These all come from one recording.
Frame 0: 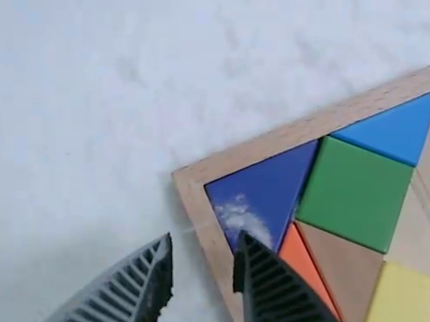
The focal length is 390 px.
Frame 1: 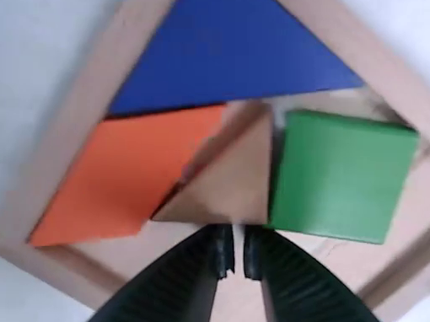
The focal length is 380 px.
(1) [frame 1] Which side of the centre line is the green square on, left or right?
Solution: right
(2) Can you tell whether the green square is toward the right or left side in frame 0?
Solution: right
